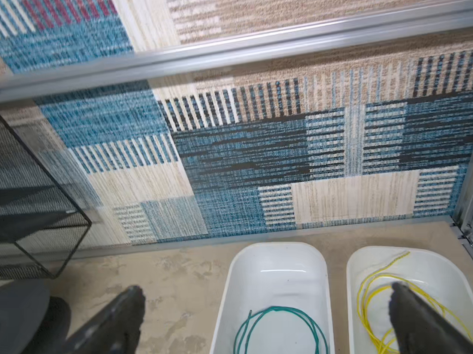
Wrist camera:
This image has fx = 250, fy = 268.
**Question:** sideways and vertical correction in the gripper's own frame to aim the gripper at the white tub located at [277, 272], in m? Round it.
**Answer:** 0.02 m right, 0.31 m down.

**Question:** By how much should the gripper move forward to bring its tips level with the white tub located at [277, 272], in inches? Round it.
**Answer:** 11 in.

